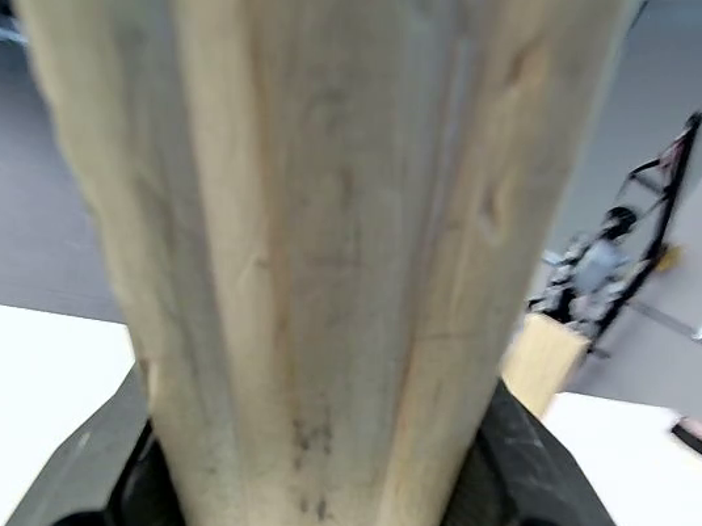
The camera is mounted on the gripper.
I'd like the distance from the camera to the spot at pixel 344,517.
0.061 m
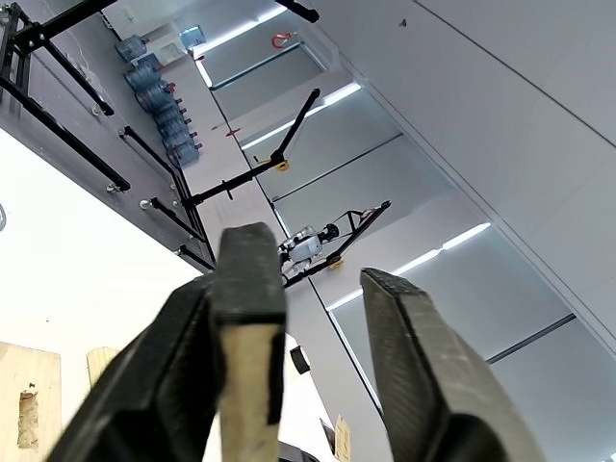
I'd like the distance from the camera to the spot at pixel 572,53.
1.469 m
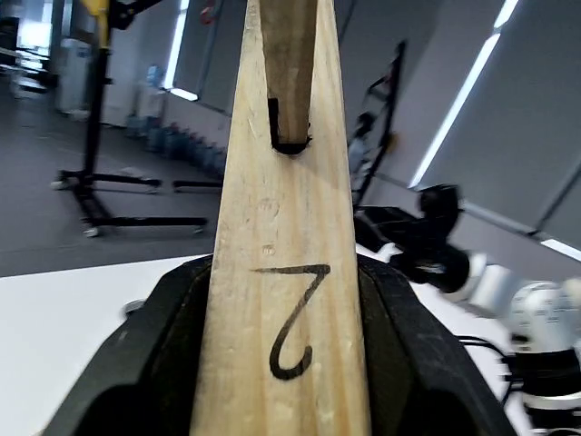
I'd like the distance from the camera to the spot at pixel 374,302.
0.068 m
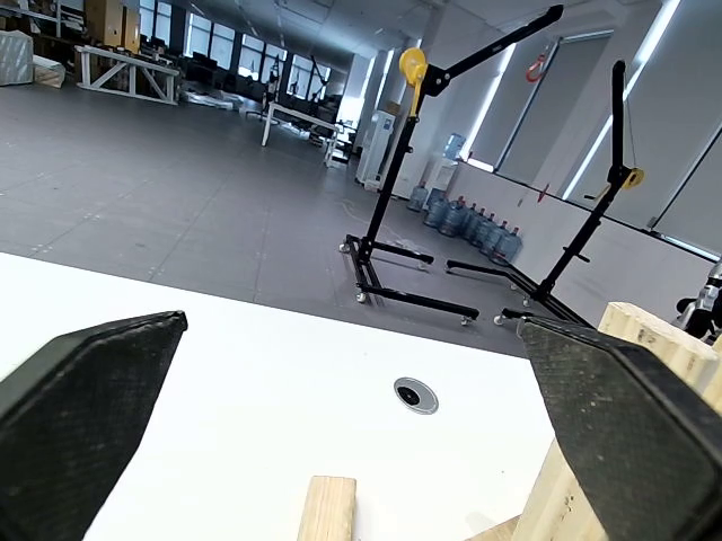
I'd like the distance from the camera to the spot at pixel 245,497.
0.252 m
